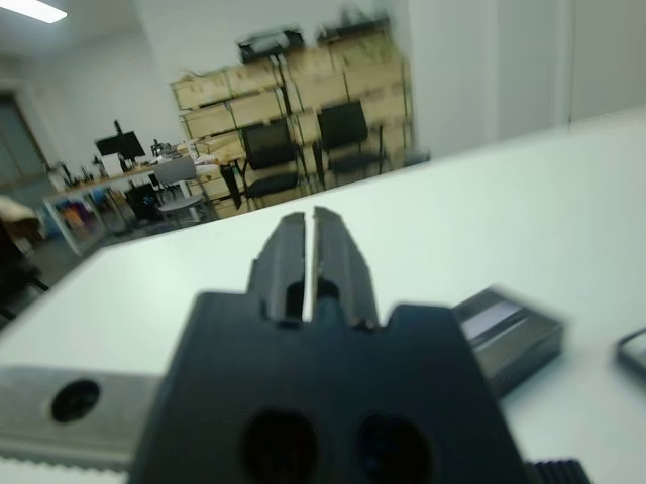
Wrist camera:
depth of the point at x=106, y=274 about 50.3 cm
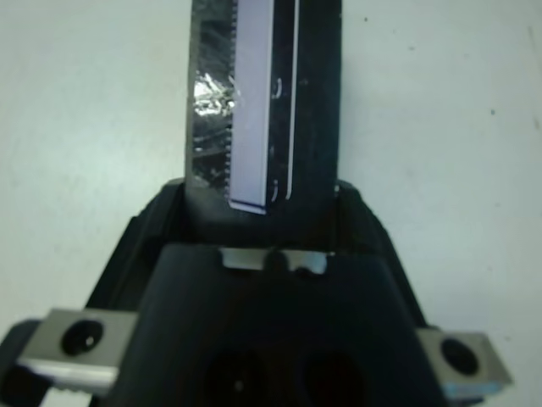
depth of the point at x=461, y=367 about 5.0 cm
